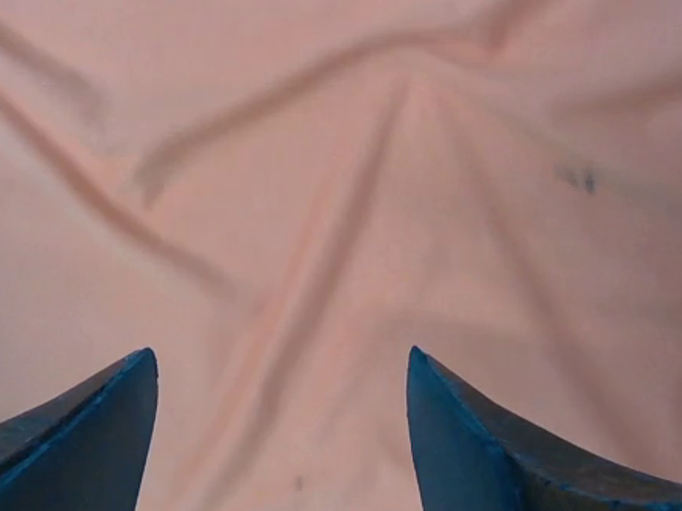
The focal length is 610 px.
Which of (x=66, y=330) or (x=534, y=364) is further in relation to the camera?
(x=66, y=330)

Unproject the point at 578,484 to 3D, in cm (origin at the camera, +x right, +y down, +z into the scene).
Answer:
(2.8, 2.7, 7.1)

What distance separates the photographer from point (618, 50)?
21.6 cm

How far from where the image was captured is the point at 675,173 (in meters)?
0.217

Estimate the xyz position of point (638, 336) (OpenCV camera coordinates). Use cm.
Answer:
(10.9, 3.0, 22.8)

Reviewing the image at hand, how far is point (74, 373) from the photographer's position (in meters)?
0.296

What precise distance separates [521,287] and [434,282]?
1.28 inches

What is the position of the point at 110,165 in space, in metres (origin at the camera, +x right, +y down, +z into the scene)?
(-0.105, -0.041, 0.272)

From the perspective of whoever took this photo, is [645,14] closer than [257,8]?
Yes

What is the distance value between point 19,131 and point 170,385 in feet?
0.462

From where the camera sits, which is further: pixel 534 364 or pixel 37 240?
pixel 37 240

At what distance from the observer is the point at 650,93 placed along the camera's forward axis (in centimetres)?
21.5

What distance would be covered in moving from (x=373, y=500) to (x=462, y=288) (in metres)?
0.105

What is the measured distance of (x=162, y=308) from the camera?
276mm

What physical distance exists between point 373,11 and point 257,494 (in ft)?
0.710

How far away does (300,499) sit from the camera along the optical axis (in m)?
0.274

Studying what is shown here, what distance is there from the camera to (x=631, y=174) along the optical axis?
220 mm

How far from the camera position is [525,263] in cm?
23.4

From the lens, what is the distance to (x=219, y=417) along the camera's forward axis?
0.278 metres

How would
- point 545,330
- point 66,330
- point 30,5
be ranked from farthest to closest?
point 66,330 → point 30,5 → point 545,330

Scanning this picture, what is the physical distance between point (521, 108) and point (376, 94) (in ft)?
0.175

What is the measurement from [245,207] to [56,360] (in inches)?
5.28

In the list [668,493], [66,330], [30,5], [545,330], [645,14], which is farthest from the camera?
[66,330]
